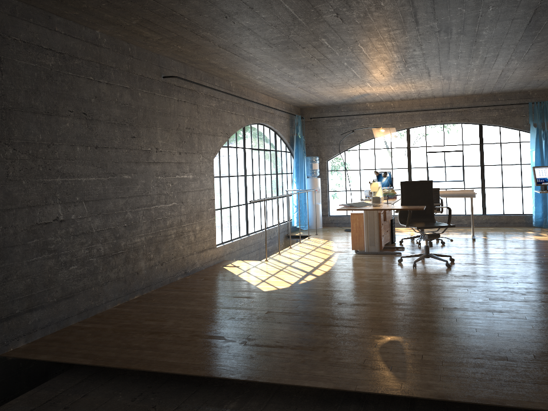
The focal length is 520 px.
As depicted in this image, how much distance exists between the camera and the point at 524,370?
3.05 meters

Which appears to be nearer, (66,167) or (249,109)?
(66,167)

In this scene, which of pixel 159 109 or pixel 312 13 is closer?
pixel 312 13

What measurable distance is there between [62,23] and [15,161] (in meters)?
1.26

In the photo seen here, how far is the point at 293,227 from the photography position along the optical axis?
10273mm

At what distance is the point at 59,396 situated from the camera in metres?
3.15

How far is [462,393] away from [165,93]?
14.0 ft

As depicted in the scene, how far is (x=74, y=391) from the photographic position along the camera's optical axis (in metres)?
3.21

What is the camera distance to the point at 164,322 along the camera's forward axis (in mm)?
4302

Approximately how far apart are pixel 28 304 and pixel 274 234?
5560 millimetres

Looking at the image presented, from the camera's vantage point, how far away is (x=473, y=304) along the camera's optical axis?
449cm

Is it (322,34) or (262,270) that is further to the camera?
(262,270)

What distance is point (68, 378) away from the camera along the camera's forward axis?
3.42 metres

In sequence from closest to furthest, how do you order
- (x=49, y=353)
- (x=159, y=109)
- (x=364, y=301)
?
1. (x=49, y=353)
2. (x=364, y=301)
3. (x=159, y=109)

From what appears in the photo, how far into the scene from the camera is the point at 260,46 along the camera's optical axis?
537 cm

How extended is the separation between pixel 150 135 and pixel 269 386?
3164 millimetres

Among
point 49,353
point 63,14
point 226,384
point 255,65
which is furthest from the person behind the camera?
point 255,65

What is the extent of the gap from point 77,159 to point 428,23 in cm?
336

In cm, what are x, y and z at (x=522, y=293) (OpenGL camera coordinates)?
(227, -80, -480)

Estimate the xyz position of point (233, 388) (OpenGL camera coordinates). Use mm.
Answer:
(-235, -1073, -3163)

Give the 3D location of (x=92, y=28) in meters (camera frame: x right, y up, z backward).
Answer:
(-1.61, 1.57, -4.51)

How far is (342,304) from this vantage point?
4.63m

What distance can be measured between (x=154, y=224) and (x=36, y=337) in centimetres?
179
